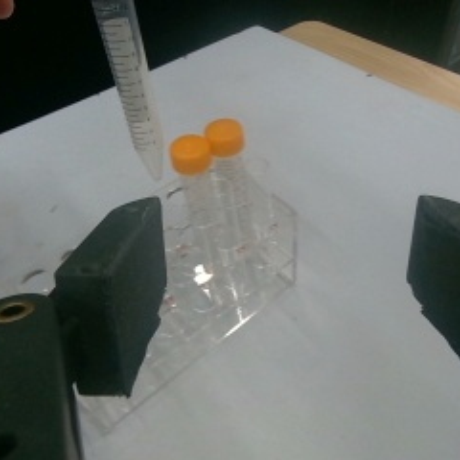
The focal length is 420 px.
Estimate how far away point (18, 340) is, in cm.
6.1
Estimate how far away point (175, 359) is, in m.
0.262
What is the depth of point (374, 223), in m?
0.331
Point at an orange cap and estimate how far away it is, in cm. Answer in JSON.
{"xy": [223, 129], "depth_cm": 22.0}
